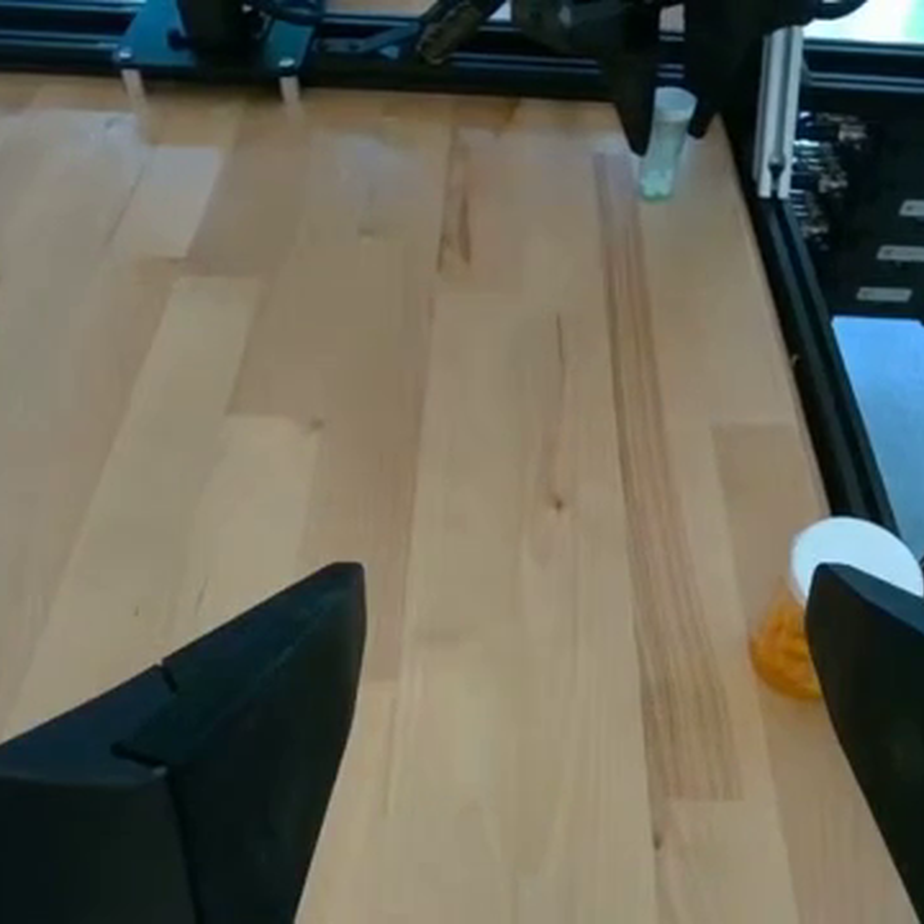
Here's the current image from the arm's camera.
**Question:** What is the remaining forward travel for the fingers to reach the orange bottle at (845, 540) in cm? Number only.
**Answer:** 17.1

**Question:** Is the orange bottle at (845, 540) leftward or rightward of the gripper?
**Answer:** right

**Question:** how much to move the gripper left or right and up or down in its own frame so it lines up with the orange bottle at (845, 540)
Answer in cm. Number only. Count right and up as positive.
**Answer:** [10.9, -6.8]

